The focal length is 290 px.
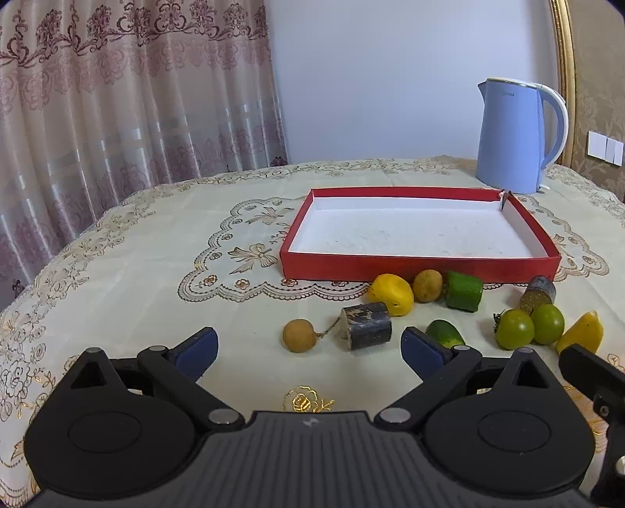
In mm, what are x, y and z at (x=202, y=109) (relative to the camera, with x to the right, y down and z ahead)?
(-417, -581, 970)

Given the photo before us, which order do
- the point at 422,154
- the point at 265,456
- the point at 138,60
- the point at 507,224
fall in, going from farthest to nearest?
the point at 422,154 → the point at 138,60 → the point at 507,224 → the point at 265,456

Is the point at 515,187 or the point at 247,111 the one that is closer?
the point at 515,187

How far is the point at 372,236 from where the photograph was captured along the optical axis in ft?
1.21

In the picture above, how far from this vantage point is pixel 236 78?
1.09 meters

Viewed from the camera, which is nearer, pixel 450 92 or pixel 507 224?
pixel 507 224

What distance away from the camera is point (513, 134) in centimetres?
42.9

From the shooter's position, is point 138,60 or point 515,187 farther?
point 138,60

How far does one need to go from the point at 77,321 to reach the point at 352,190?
0.43 metres

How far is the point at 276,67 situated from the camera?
119.2 centimetres

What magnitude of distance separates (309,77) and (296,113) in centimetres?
19.7

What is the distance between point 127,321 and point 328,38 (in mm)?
1332

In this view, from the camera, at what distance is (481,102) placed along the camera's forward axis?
38.51 inches

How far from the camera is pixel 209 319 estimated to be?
0.27 metres

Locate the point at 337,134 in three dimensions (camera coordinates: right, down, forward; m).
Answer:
(0.127, -0.592, 1.288)

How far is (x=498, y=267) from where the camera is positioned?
254 millimetres

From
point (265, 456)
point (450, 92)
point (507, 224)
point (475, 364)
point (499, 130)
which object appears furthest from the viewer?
point (450, 92)

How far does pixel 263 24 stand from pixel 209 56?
0.40 metres

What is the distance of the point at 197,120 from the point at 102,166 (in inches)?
15.74

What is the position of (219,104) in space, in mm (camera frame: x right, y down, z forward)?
(-378, -648, 1053)

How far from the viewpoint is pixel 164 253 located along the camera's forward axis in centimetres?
40.1

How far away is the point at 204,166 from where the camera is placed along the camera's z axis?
1.04 meters

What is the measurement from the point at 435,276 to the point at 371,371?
10.9 cm
